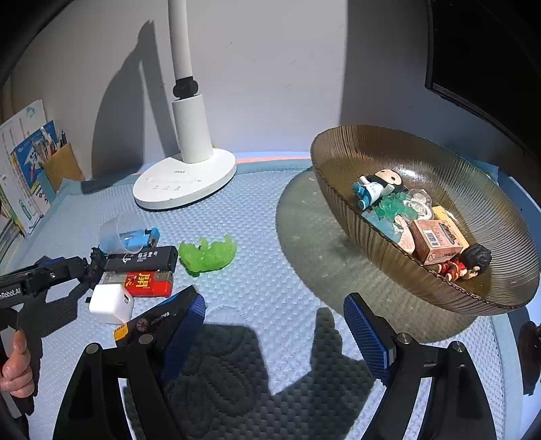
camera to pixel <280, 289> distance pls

6.1 inches.

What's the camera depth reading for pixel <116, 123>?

11.4 inches.

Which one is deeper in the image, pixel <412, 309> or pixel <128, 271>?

Pixel <128, 271>.

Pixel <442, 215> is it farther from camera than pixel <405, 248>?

Yes.

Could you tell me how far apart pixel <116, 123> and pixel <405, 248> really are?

20.4 inches.

